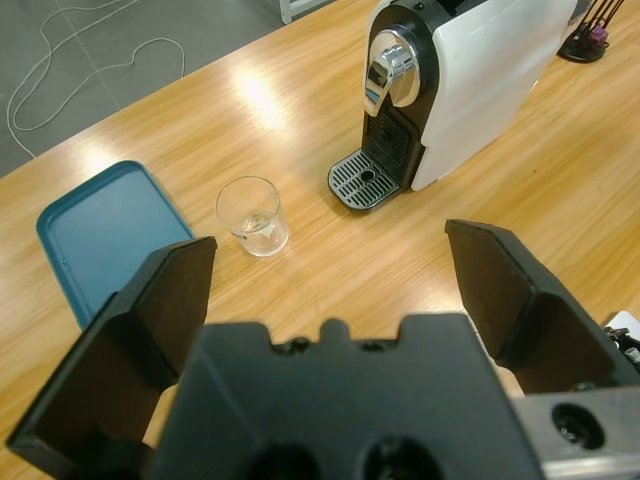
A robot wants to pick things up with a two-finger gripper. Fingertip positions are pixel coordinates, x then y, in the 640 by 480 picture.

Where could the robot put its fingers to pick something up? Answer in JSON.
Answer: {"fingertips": [[229, 250], [295, 223]]}

